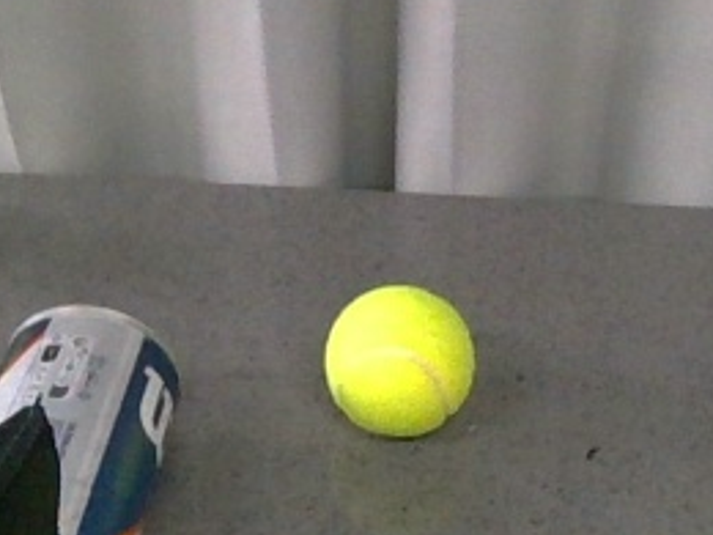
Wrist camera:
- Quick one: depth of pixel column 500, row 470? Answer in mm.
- 491mm.
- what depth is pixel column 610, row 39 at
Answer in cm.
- 65.4cm.
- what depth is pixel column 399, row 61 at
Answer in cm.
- 66.9cm.
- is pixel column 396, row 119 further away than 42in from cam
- No.
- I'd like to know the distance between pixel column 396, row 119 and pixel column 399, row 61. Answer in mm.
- 48mm.
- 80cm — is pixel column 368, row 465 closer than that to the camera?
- Yes.
